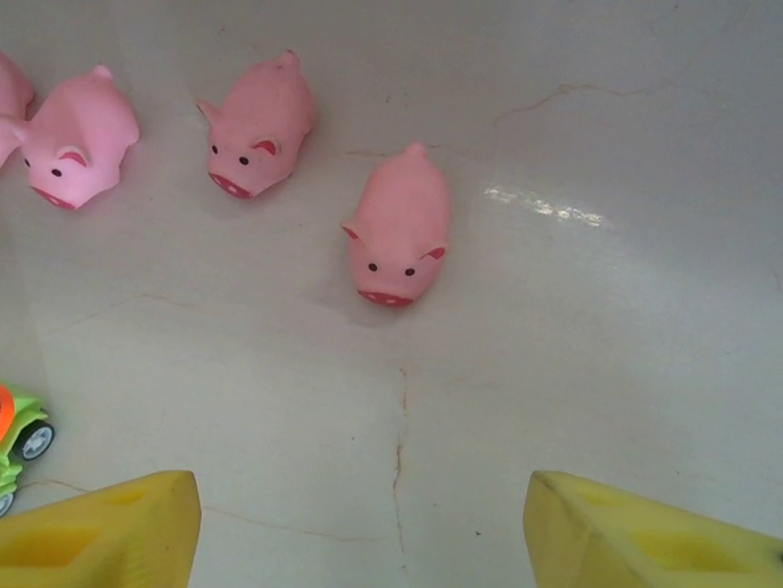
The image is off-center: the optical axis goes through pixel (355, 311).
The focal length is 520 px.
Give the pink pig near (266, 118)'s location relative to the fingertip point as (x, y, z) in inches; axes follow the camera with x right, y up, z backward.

(-1.2, 3.8, -2.9)

